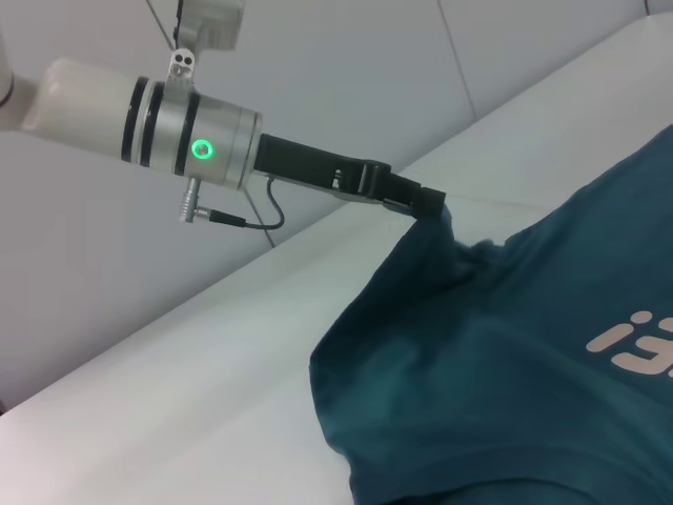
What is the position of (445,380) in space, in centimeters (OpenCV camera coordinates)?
(7.4, 9.1, 46.2)

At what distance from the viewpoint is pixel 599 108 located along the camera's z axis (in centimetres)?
82.0

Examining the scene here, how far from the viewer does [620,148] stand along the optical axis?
68.9 centimetres

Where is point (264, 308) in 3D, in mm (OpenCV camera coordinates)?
(-87, 61, 706)

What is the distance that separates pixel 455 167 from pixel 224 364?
0.413 m

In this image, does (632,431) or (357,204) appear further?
(357,204)

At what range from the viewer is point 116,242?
2.607 feet

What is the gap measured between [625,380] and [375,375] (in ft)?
0.593

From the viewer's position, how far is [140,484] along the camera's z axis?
20.09 inches

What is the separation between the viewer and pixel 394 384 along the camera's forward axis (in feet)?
1.570

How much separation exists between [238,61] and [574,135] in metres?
0.428

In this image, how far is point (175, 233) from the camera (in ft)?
2.702

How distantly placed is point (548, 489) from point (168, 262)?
1.967 feet

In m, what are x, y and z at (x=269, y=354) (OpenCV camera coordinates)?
(-0.070, 0.096, 0.611)

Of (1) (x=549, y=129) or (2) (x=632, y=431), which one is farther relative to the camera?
(1) (x=549, y=129)

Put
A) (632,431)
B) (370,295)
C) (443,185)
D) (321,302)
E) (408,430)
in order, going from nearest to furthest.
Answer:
(632,431) → (408,430) → (370,295) → (321,302) → (443,185)

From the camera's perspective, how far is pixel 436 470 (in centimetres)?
38.4

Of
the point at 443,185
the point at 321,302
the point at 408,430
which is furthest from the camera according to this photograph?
the point at 443,185

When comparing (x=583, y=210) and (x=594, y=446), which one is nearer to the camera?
(x=594, y=446)

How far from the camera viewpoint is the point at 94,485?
21.13 inches

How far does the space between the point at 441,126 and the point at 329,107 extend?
7.49 inches

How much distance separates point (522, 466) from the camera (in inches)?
14.31

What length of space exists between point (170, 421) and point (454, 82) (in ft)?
2.134
